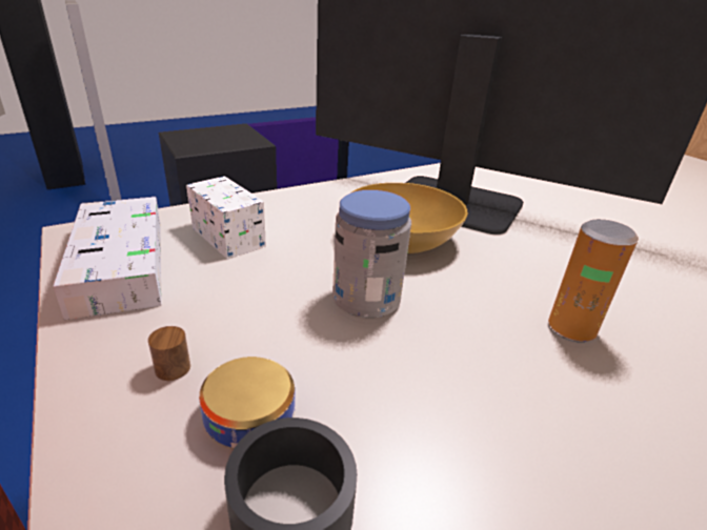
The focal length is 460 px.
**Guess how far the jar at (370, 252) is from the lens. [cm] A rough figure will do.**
The camera is 51 centimetres from the jar at (370, 252).

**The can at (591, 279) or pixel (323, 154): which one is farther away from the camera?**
That would be pixel (323, 154).

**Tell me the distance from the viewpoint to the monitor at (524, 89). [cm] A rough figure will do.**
It's 73 centimetres away.

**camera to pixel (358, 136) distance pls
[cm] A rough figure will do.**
Maybe 90 centimetres.

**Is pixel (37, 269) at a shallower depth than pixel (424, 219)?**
no

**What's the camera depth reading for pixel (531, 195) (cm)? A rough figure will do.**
Approximately 93 centimetres.

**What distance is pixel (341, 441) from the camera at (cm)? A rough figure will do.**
I'd estimate 35 centimetres.

